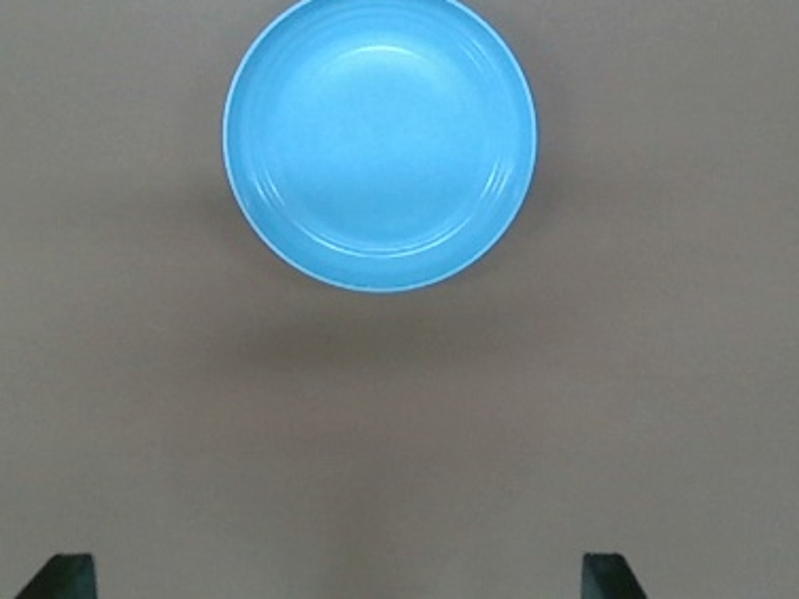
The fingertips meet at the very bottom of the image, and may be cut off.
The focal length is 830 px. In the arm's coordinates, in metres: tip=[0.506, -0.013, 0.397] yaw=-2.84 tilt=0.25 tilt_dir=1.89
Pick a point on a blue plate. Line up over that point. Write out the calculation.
Blue plate: at (381, 137)
Spot straight below the gripper: (372, 155)
Offset right in the picture ≈ 0.007 m
Offset up in the picture ≈ 0.012 m
Picture right, in the arm's axes = (cos(yaw), sin(yaw)) = (cos(-2.84), sin(-2.84)) = (-0.955, -0.297)
Picture up, in the arm's axes = (-sin(yaw), cos(yaw)) = (0.297, -0.955)
Move = offset right * picture right + offset up * picture up = 0.007 * (-0.955, -0.297) + 0.012 * (0.297, -0.955) = (-0.003, -0.014) m
New position = tip + move = (0.506, -0.013) + (-0.003, -0.014) = (0.503, -0.027) m
Length of the move = sqrt((-0.003)^2 + (-0.014)^2) = 0.014 m
Lined up before the move (within 0.02 m)? 0.014 < 0.02, so yes
